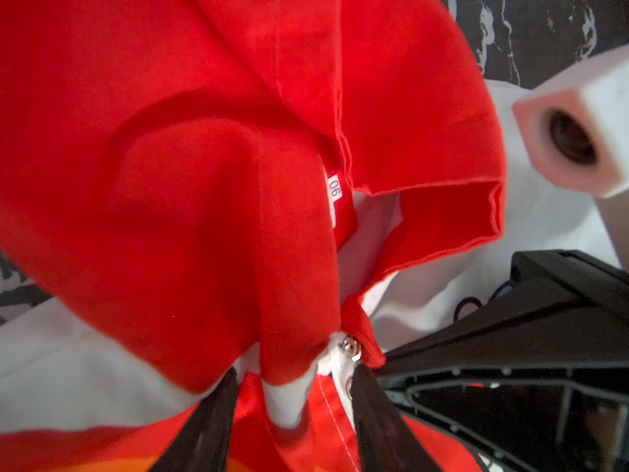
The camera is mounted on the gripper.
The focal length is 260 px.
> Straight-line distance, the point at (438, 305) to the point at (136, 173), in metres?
roughly 0.142 m
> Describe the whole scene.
A red piece of fabric with stitched edges fills much of the view, with black gripper fingers at the bottom edge and another black mechanical arm or gripper reaching in from the right. White fabric lies beneath and around it, and a patch of orange shows at the bottom left. A dark surface with pale streaks is visible in the corners, and a white block-shaped part with a round dark opening sits at the upper right.
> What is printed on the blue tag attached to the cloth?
The tag is white rather than blue, and it shows the digits 06 or 90, depending on which way up it is read.
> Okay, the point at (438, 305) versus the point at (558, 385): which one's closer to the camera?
the point at (558, 385)
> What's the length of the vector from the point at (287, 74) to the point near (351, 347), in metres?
roughly 0.086 m
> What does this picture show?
It shows a close-up view of bright fabric being handled by robotic grippers above a pale cloth and a dark, marbled surface.
